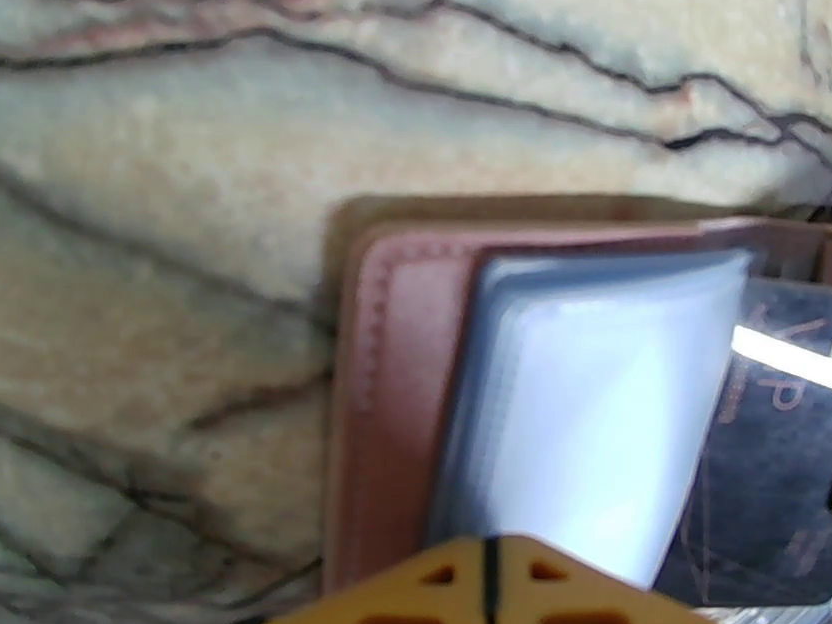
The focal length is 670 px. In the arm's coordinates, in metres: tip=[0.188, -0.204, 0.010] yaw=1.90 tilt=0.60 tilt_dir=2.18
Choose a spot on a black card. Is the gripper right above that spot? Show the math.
Black card: pixel (757, 537)
Spot straight below the gripper: (433, 515)
Gap right in the image ≈ 0.069 m
Gap up in the image ≈ -0.031 m
Image right, in the arm's axes = (cos(yaw), sin(yaw)) = (cos(1.90), sin(1.90)) = (-0.323, 0.946)
Image up, in the arm's axes = (-sin(yaw), cos(yaw)) = (-0.946, -0.323)
Move = gap right × image right + gap up × image up = 0.069 × (-0.323, 0.946) + (-0.031) × (-0.946, -0.323) = (0.007, 0.075) m
Target = tip + move = (0.188, -0.204) + (0.007, 0.075) = (0.195, -0.129) m
Length of the move = √(0.007² + 0.075²) = 0.075 m
Lined up (within 0.02 m)? 0.075 ≥ 0.02, so no
